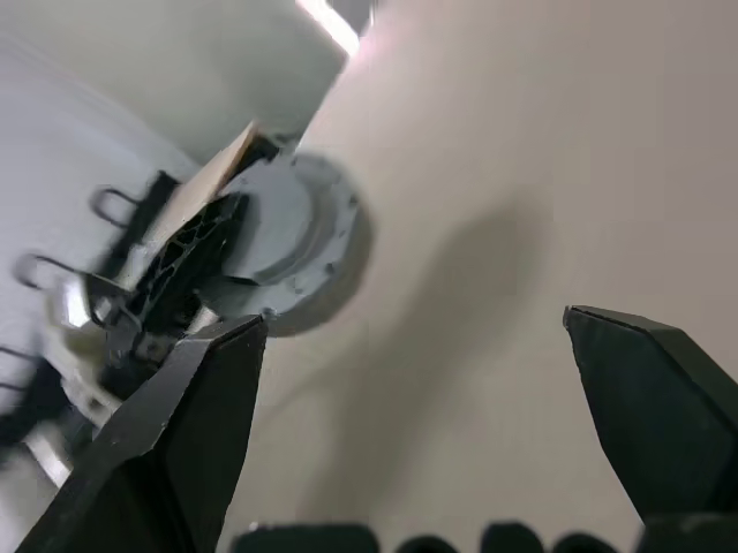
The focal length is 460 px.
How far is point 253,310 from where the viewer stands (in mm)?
181

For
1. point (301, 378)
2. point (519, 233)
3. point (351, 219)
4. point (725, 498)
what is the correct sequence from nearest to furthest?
point (725, 498) < point (351, 219) < point (519, 233) < point (301, 378)

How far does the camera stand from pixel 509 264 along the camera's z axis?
220 mm

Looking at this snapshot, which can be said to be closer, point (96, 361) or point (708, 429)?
point (708, 429)

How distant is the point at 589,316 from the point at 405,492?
0.458ft

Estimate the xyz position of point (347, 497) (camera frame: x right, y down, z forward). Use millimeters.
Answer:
(-7, 111, 226)

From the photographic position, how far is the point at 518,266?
0.214 metres

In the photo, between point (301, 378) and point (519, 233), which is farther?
point (301, 378)

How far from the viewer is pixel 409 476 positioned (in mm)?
200

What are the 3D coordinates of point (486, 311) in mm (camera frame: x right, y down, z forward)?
(59, 17, 216)

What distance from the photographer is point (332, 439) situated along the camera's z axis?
0.260 metres

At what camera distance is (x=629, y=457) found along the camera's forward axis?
0.255ft

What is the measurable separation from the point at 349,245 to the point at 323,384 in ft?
0.487

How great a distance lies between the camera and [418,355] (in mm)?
238

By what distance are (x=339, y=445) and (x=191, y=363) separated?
19.8cm

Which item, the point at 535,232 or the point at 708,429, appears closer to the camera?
the point at 708,429

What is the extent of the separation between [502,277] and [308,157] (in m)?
0.107

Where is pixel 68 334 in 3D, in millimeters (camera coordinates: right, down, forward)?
(-143, 29, 219)

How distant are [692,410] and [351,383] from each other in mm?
221

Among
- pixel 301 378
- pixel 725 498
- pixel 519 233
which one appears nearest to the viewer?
pixel 725 498

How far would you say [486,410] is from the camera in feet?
0.610

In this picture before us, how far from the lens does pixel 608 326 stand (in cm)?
8.6

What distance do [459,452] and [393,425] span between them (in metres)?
0.047
